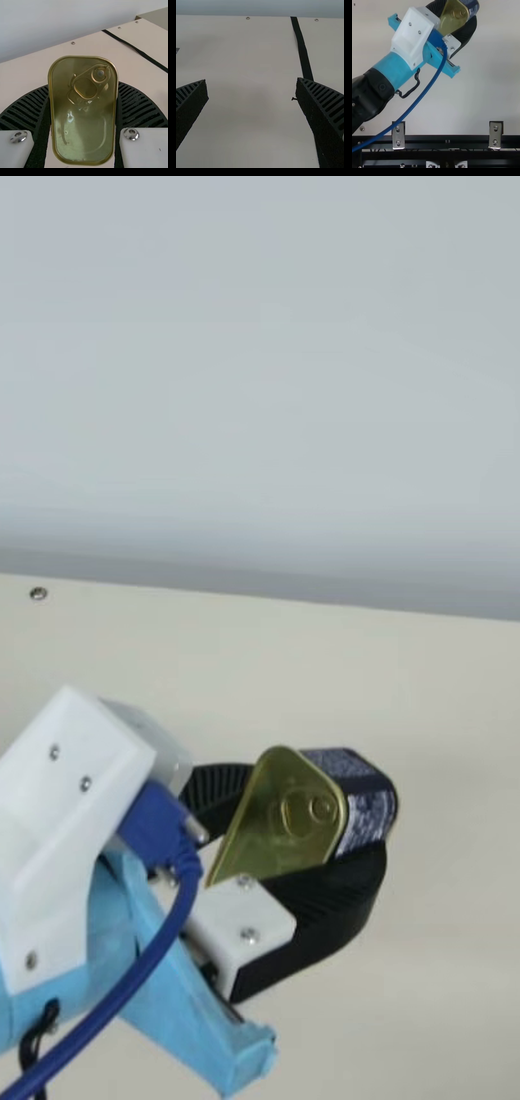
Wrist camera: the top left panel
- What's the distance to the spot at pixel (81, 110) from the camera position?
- 11.1 cm.
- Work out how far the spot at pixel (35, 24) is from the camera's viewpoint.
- 42.2 cm.
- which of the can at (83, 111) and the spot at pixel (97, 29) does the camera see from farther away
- The spot at pixel (97, 29).
